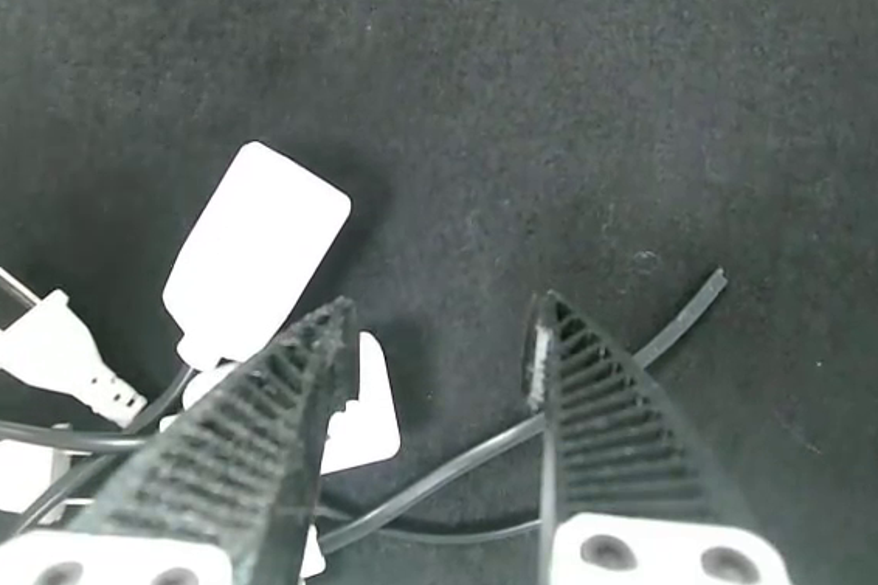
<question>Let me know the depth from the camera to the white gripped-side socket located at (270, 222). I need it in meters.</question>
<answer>0.174 m.</answer>
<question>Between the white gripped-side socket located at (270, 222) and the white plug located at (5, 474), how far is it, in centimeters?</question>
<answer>About 9.3 cm.</answer>
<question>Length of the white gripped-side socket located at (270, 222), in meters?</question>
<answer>Best guess, 0.057 m.</answer>
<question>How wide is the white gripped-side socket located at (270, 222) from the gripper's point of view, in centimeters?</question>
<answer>roughly 3.2 cm</answer>
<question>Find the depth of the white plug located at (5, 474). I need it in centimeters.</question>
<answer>Approximately 17.9 cm.</answer>
